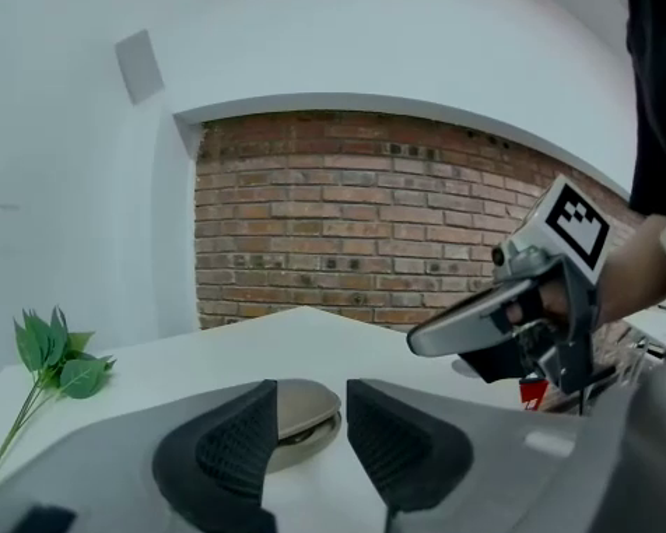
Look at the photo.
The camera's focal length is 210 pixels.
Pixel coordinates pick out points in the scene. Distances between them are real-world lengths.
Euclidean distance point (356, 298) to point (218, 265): 0.510 m
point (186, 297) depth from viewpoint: 0.664 m
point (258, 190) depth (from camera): 0.694 m
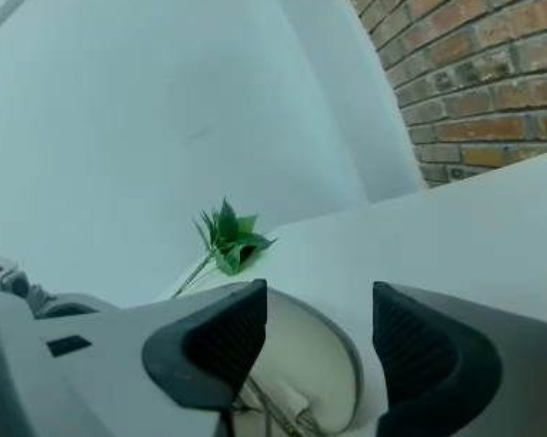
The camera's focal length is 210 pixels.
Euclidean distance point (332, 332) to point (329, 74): 0.579 m
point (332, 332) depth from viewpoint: 0.192 m
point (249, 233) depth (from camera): 0.466 m
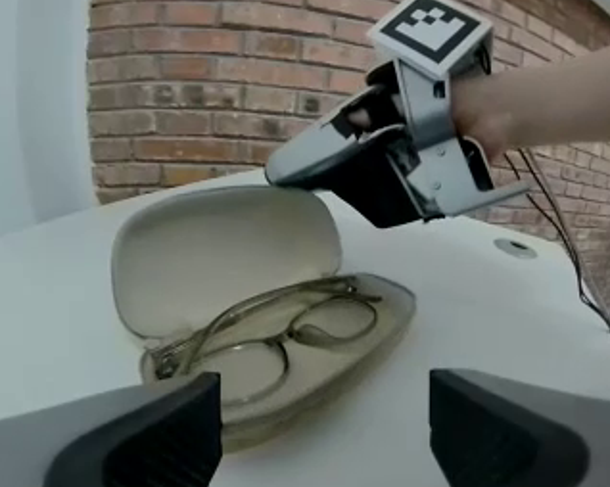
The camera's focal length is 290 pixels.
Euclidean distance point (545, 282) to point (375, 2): 0.654 m
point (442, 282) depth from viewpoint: 0.262 m
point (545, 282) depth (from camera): 0.273 m
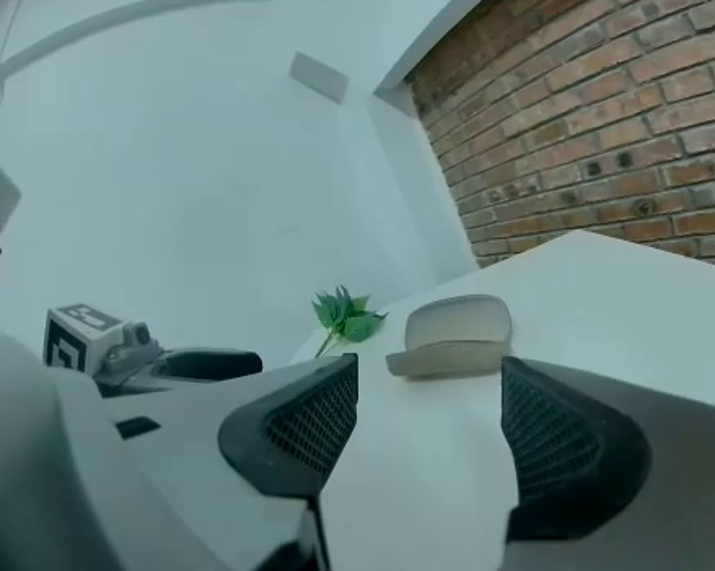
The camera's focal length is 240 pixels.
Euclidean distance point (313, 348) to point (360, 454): 0.390 m
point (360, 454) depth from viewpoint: 0.270 m
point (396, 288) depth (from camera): 0.940 m
